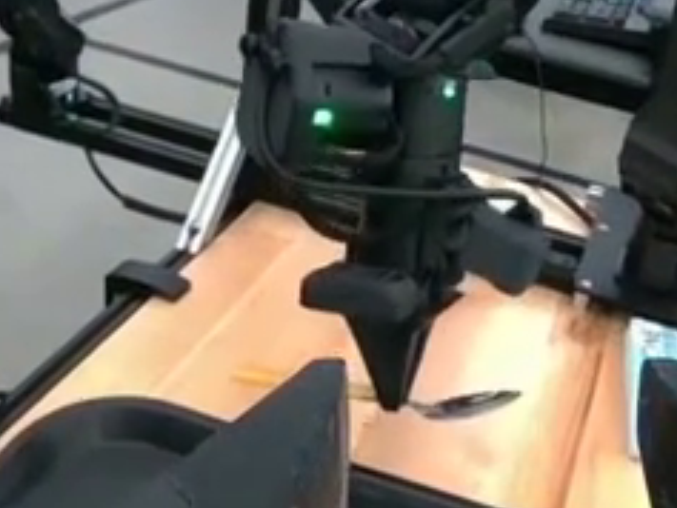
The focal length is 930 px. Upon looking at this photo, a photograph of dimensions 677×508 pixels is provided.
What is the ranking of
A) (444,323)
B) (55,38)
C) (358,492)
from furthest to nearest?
(55,38) → (444,323) → (358,492)

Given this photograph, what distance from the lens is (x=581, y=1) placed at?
1.22 meters

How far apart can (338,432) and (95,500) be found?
48.0 centimetres

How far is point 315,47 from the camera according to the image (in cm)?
47.1

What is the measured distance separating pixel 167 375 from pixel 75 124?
0.37 meters

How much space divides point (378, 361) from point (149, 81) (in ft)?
8.80

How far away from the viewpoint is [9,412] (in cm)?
59.0

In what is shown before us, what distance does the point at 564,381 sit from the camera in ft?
2.24

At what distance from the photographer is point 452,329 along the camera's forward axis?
0.72 metres

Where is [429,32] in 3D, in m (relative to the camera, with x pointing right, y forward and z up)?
(0.049, 0.480, 0.117)

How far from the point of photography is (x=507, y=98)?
3.18 meters

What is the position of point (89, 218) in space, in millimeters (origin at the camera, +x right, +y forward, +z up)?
(-605, 2328, 89)

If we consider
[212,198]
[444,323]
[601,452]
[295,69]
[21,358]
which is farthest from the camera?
[21,358]

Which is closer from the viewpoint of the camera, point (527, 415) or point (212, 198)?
point (527, 415)

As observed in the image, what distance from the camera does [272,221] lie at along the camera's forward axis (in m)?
0.84

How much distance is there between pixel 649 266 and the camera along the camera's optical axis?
0.75 meters

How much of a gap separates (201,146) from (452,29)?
1.545ft

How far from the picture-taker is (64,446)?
0.56 m

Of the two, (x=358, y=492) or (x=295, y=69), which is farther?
(x=358, y=492)

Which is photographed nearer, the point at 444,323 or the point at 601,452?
the point at 601,452

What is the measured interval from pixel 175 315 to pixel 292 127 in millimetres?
269

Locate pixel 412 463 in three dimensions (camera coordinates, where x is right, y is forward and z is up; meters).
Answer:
(0.049, 0.594, -0.135)

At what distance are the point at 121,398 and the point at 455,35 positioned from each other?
11.97 inches
